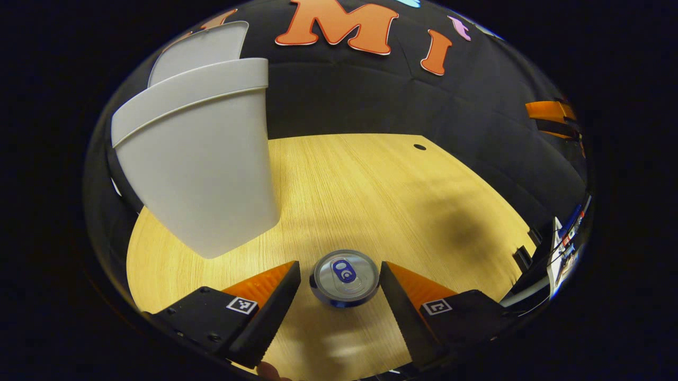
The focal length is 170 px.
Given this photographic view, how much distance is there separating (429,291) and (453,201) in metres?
0.390

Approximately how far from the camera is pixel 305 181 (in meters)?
0.404

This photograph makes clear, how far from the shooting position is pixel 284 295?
99 millimetres

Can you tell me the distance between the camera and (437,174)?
48.0cm

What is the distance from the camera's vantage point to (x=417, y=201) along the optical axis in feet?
1.233

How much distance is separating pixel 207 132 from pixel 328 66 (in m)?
0.460

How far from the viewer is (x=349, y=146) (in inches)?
22.45

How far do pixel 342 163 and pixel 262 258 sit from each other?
354 mm

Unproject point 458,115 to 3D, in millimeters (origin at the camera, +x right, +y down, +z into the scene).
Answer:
(600, -451, 601)

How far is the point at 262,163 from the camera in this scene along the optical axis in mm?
210

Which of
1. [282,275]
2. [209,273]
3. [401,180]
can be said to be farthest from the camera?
[401,180]

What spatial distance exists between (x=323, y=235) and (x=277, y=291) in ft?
0.650

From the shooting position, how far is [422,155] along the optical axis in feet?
1.879

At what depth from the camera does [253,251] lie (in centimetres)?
24.8

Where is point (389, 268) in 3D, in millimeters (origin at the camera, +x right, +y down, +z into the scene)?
(44, 73, 132)

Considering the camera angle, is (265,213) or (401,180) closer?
(265,213)

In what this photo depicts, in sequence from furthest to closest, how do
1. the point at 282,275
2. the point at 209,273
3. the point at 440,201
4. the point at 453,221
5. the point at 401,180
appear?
the point at 401,180
the point at 440,201
the point at 453,221
the point at 209,273
the point at 282,275

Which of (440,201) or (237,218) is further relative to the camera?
(440,201)

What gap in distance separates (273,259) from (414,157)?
558 mm

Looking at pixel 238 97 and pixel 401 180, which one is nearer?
pixel 238 97

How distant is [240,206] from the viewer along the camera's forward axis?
21.5 cm

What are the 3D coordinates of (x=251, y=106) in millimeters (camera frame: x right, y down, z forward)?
(-96, -110, 144)

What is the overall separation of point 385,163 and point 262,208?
0.393 m
